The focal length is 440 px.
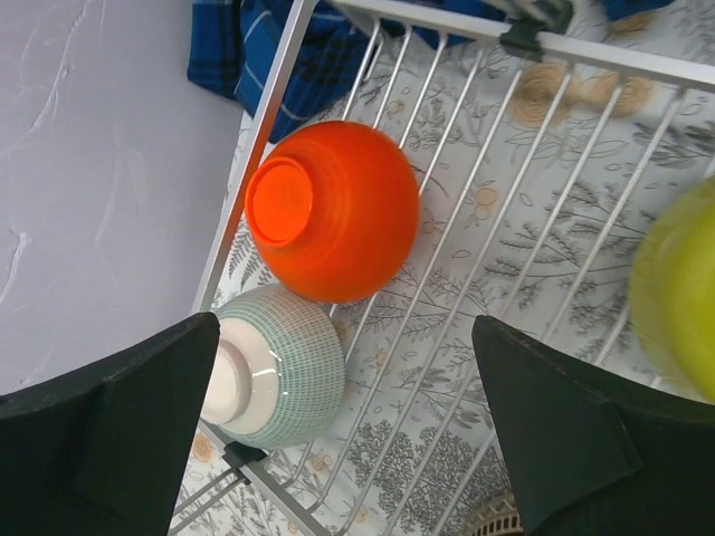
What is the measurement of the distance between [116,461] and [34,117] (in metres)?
0.30

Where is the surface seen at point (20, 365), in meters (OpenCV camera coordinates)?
(-0.256, 0.073, 0.338)

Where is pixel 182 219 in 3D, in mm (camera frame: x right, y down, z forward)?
(-156, -50, 410)

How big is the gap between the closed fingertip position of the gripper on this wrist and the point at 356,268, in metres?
0.09

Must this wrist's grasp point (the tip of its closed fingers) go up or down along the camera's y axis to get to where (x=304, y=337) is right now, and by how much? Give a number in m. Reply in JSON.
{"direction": "down", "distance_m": 0.021}

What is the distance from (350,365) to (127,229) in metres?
0.22

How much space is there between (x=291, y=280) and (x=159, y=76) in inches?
8.85

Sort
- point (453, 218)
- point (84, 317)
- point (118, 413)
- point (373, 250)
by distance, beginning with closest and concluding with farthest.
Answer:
point (118, 413) → point (373, 250) → point (453, 218) → point (84, 317)

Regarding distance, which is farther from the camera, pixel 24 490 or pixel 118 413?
pixel 118 413

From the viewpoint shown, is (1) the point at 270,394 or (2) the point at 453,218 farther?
(2) the point at 453,218

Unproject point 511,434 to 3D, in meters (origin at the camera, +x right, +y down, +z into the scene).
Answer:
(0.043, 0.043, 0.116)

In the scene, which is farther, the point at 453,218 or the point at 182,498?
the point at 182,498

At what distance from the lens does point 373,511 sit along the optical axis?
317 millimetres

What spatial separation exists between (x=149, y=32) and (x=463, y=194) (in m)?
0.27

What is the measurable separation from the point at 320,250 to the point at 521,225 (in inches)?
4.87

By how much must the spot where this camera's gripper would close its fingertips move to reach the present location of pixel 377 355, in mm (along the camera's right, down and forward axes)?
(22, 42, 165)

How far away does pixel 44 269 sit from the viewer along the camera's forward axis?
329mm

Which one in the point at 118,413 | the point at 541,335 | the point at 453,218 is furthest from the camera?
the point at 453,218

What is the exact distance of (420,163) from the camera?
0.30 m

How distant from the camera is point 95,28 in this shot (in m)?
0.30

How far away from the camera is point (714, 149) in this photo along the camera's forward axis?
0.697 feet

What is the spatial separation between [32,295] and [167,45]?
8.71 inches

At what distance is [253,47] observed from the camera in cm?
30.9

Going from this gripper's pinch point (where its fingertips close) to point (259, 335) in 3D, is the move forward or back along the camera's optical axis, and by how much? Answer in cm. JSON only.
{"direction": "forward", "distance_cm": 10.9}

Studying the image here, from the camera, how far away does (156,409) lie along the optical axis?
106mm

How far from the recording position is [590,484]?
78 millimetres

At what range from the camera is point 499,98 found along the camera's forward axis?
0.876 ft
